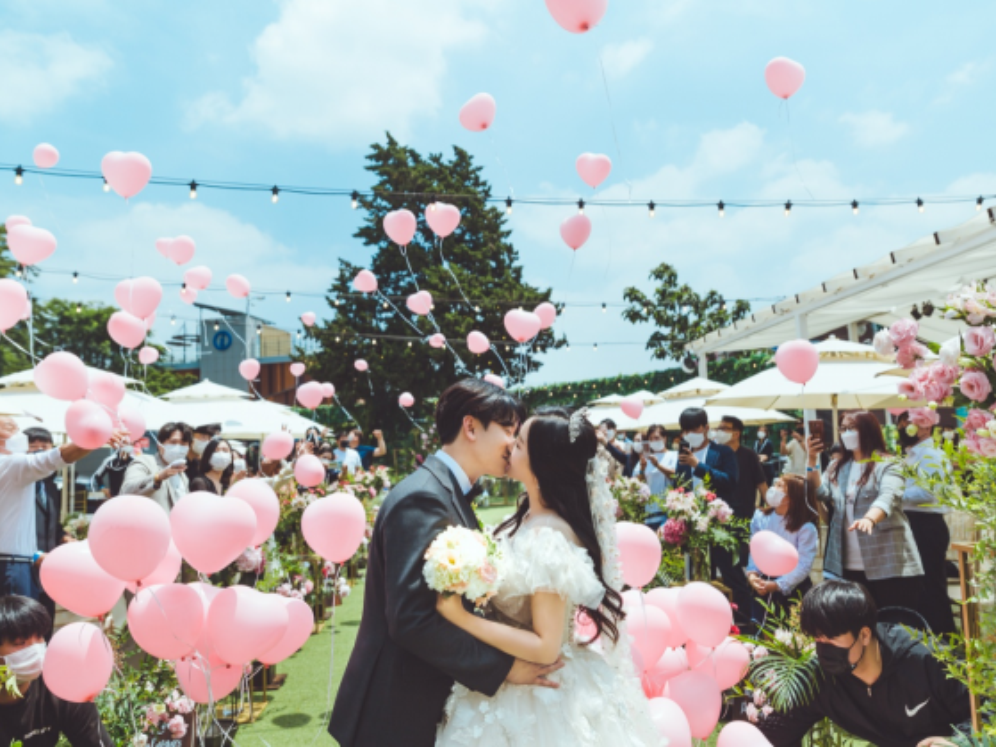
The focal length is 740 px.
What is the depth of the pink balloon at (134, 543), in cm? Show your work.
Opposite edges: (129, 495), (129, 582)
True size ~ 25.9 cm
Apparent size = 582 - 495 = 87 px
Depth = focal length * true size / apparent size = 740 * 25.9 / 87 = 220.3 cm
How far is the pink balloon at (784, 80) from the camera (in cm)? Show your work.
Opposite edges: (784, 57), (784, 99)
True size ~ 25.0 cm
Apparent size = 99 - 57 = 42 px
Depth = focal length * true size / apparent size = 740 * 25.0 / 42 = 440.5 cm
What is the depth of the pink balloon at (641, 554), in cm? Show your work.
Opposite edges: (632, 522), (638, 588)
True size ~ 27.1 cm
Apparent size = sqrt((638 - 632)**2 + (588 - 522)**2) = 66 px
Depth = focal length * true size / apparent size = 740 * 27.1 / 66 = 303.8 cm
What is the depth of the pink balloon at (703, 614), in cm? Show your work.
Opposite edges: (703, 582), (703, 646)
True size ~ 24.3 cm
Apparent size = 646 - 582 = 64 px
Depth = focal length * true size / apparent size = 740 * 24.3 / 64 = 281.0 cm
